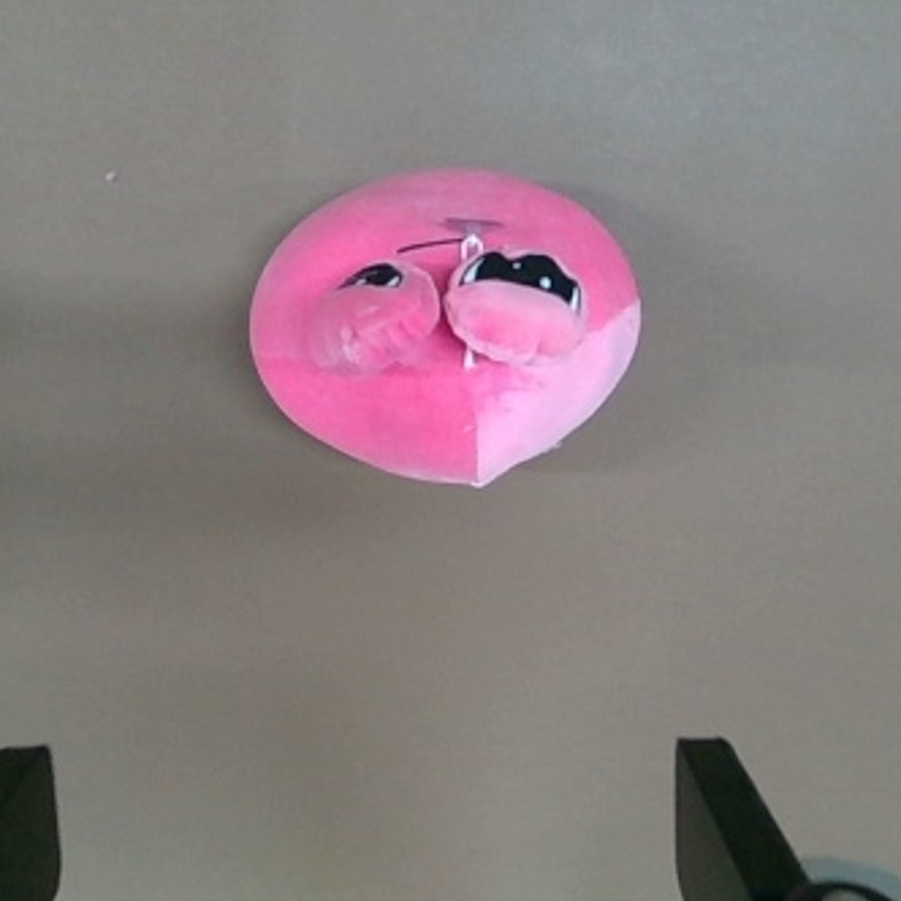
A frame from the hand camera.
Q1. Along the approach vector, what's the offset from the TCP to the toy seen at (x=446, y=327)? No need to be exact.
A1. 0.28 metres

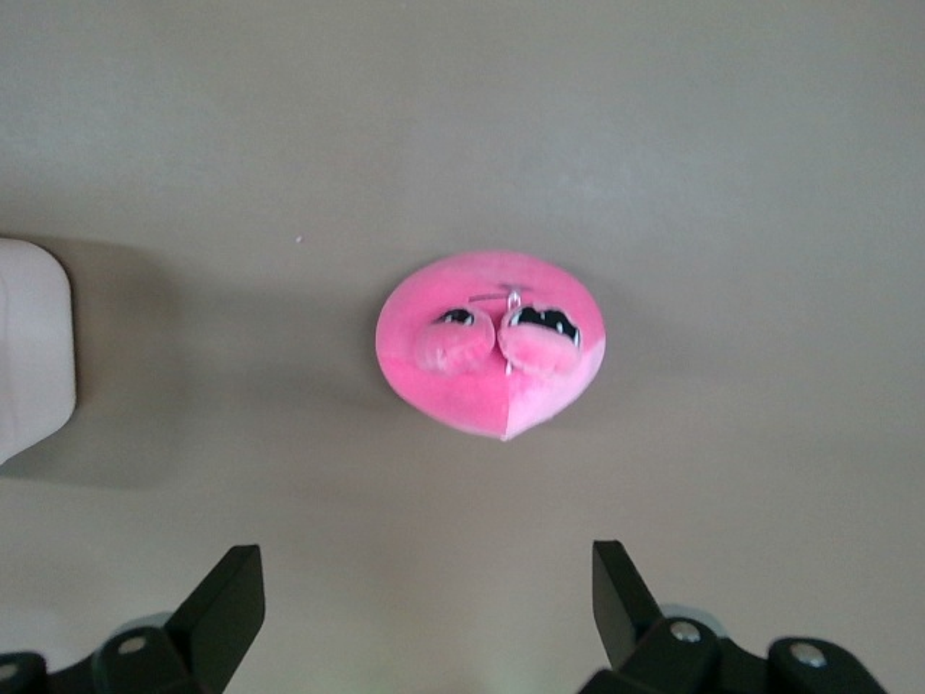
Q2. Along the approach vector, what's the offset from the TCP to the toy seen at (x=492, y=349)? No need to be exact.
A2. 0.21 metres

